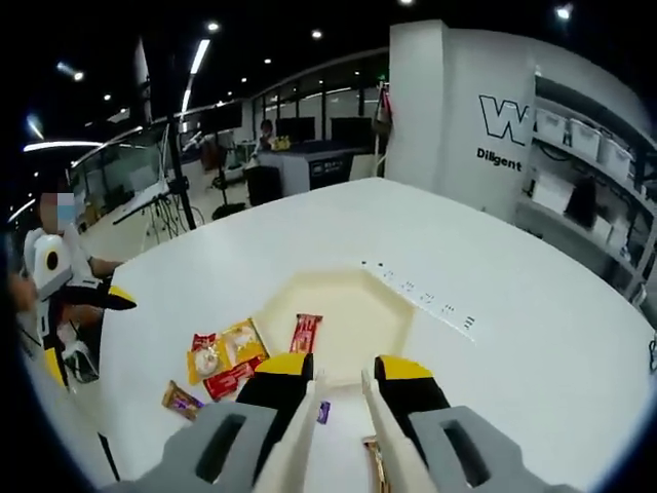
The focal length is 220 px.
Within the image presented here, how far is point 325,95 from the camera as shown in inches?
133.15

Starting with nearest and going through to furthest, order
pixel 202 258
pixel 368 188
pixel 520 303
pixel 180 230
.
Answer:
pixel 520 303, pixel 202 258, pixel 368 188, pixel 180 230

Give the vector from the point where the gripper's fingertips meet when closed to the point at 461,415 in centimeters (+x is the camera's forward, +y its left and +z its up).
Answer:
(-7.7, -3.0, 0.1)

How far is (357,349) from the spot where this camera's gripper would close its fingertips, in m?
0.154

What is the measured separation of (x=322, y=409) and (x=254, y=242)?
414mm

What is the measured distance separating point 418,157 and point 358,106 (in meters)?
1.820

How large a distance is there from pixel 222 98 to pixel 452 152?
17.610ft

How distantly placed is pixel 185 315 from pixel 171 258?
24.5 centimetres

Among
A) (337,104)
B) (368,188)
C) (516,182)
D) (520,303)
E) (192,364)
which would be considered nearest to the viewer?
(192,364)

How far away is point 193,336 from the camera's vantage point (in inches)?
10.55

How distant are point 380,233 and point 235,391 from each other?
46.4 cm

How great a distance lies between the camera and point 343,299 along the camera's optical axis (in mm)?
343

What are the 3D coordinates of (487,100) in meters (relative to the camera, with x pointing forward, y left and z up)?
(1.448, -1.552, 1.663)

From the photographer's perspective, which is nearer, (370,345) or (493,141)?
(370,345)

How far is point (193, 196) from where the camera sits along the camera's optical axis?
3516 millimetres

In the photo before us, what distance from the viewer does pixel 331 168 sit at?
221.0 centimetres

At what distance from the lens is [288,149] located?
7.685ft

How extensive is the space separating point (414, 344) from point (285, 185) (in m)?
2.473

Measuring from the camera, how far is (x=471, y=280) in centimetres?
38.2

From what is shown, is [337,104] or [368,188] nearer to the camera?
[368,188]

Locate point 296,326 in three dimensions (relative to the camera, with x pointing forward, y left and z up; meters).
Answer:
(0.279, 0.060, -0.094)

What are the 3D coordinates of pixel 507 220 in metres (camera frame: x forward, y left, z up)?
(1.827, -1.809, 0.394)

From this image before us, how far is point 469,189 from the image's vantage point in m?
2.060

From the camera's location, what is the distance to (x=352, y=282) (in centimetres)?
36.4

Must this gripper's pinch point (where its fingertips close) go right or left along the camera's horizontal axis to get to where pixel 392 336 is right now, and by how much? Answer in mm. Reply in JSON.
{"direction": "right", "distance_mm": 60}

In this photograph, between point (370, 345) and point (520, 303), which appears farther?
point (520, 303)

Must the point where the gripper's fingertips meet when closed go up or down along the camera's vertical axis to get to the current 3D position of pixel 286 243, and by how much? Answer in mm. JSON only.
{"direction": "up", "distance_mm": 85}
